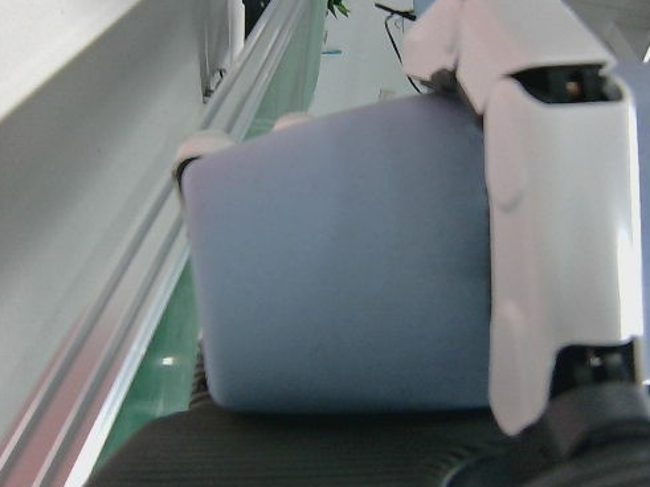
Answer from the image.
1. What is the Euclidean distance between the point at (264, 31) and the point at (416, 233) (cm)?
It's about 66.0 cm.
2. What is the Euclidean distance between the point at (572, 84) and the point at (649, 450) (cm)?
It's about 4.5 cm.
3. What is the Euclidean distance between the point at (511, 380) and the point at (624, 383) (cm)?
It's about 1.4 cm.
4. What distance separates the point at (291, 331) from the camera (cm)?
Roughly 9.7 cm from the viewpoint.
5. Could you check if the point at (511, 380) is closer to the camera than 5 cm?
no
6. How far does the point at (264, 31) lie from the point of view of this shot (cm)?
Depth: 70.3 cm.
